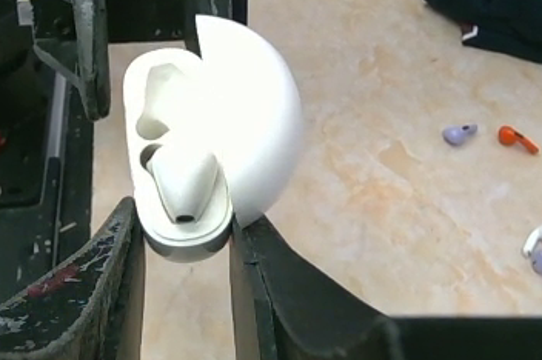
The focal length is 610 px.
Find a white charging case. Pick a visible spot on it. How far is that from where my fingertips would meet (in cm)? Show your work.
Where the fingertips would meet: at (195, 211), depth ≈ 14.9 cm
White charging case: at (230, 100), depth ≈ 12.9 cm
Ahead = object depth - fingertip depth = 12.9 - 14.9 = -2.0 cm
Right of the fingertips ≈ 0.8 cm
Down from the fingertips ≈ -2.6 cm
Distance = √(ahead² + right² + down²) = √((-2.0)² + 0.8² + (-2.6)²) = 3.4 cm
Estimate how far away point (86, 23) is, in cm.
14.8
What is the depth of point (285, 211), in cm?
44.9
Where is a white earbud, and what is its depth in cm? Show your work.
Location: (182, 170)
Opposite edges: (171, 141), (203, 211)
Apparent size = √((203 - 171)² + (211 - 141)²) = 77 px
True size ≈ 1.6 cm
Distance from the camera = focal length × true size / apparent size = 610 × 1.6 / 77 = 12.7 cm
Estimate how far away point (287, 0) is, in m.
0.637
